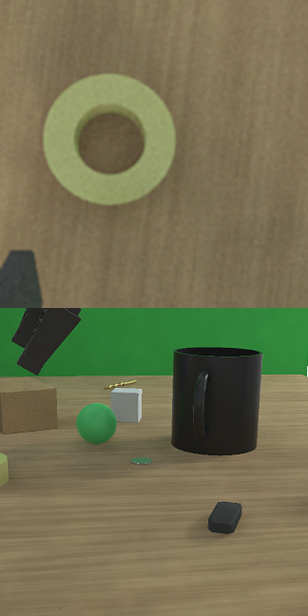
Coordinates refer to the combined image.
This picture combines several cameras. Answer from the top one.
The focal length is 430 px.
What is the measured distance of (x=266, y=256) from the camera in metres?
0.213

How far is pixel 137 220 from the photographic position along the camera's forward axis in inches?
8.27

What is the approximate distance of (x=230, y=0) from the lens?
0.744 feet

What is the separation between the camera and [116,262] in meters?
0.207

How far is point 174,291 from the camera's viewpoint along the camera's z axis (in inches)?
8.16

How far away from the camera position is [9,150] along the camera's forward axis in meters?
0.209

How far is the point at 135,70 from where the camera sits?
0.718ft

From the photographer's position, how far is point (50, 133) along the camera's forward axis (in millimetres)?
193
